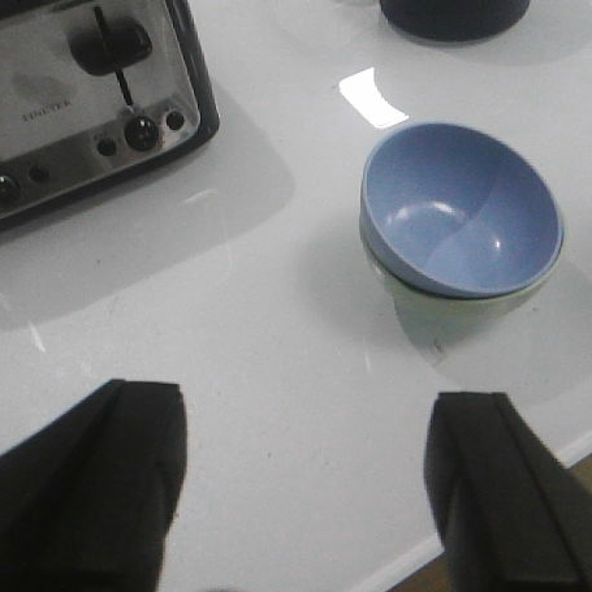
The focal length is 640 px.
need width of the blue bowl located at x=459, y=217
[a] 11.3 inches
[b] 5.1 inches
b
Can you tell how far the blue bowl located at x=459, y=217 is from the camera?
[a] 18.9 inches
[b] 10.0 inches
[c] 35.8 inches
[d] 5.3 inches
a
